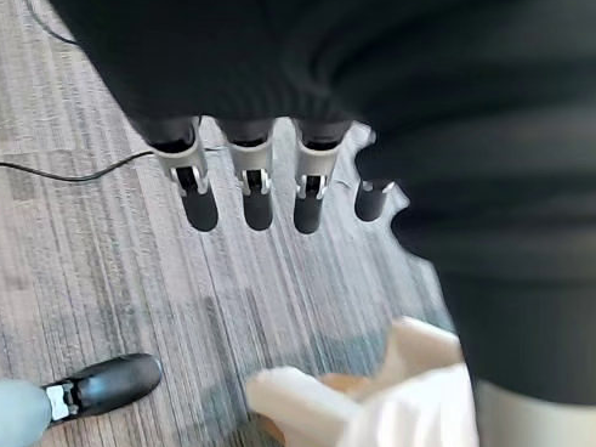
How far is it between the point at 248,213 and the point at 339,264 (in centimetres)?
53.4

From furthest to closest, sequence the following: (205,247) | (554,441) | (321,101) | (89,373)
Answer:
(205,247) > (89,373) > (321,101) > (554,441)

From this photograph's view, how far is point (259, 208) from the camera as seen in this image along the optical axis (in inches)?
7.13

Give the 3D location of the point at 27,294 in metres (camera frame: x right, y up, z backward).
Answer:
(-0.392, -0.102, -0.502)

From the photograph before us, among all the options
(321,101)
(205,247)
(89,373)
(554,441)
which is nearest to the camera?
(554,441)

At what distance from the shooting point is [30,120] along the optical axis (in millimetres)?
574

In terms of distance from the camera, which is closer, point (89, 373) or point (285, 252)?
point (89, 373)

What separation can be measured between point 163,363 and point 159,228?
0.710 feet

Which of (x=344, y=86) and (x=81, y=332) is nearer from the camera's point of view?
(x=344, y=86)

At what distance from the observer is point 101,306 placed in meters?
0.53

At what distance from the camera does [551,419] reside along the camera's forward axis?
6.2 cm

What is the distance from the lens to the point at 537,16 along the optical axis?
0.05m

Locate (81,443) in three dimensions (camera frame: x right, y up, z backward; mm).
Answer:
(-302, -307, -471)

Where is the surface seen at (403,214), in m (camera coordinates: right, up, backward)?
(0.020, 0.002, -0.072)

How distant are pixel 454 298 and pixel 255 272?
580 mm

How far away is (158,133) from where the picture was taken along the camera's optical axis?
0.376 feet

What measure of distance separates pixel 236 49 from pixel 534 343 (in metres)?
0.07

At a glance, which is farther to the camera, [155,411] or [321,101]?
[155,411]

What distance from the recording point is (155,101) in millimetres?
89

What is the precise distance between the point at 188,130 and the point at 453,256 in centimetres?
9.3

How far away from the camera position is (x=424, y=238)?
0.217 feet

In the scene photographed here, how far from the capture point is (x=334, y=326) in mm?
657

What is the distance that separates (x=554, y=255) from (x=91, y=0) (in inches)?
3.32
